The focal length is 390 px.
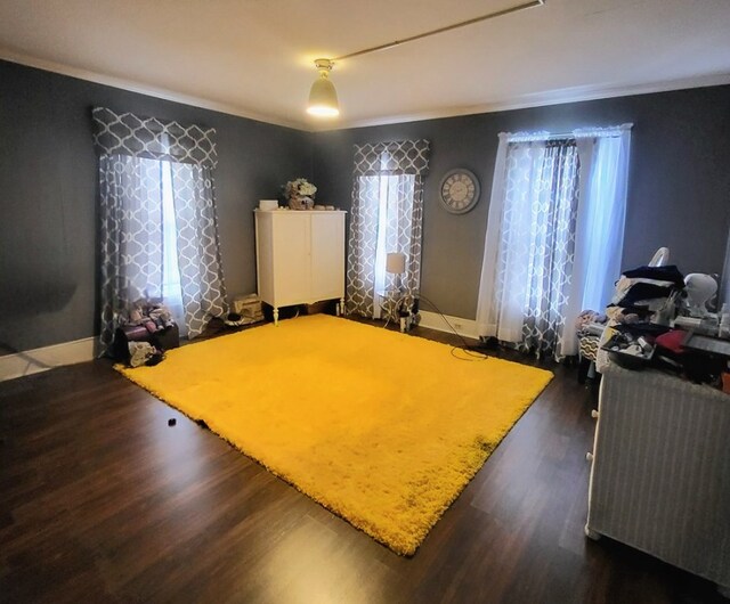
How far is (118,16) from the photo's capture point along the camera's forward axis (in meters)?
2.18

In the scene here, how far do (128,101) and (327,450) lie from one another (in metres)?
3.54

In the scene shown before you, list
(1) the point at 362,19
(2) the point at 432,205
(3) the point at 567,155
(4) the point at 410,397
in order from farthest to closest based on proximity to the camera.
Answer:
(2) the point at 432,205
(3) the point at 567,155
(4) the point at 410,397
(1) the point at 362,19

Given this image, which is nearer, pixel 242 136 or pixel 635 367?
pixel 635 367

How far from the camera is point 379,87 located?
339 centimetres

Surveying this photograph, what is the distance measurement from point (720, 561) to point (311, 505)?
5.40 feet

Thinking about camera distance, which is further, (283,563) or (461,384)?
(461,384)

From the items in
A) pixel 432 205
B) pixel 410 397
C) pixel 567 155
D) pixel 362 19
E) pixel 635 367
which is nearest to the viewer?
pixel 635 367

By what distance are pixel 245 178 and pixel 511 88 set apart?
9.86ft

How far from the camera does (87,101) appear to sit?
331 centimetres

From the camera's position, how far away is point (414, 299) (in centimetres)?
477

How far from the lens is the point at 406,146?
4.49m

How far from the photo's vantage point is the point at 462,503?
193 centimetres

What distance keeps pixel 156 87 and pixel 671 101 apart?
14.5ft

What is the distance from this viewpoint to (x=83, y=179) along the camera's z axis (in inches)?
133

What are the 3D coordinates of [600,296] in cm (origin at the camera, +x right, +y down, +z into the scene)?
(215, -5, 354)

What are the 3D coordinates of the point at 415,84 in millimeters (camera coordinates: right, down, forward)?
(432, -1851, 3312)

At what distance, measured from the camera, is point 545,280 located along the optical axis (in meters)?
3.80

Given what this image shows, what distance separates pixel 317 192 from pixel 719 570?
204 inches

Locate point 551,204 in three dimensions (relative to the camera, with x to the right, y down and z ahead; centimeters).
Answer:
(175, -92, 365)

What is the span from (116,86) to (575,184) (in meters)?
4.17

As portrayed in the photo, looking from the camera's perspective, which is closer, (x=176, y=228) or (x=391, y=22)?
(x=391, y=22)

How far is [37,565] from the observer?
60.8 inches
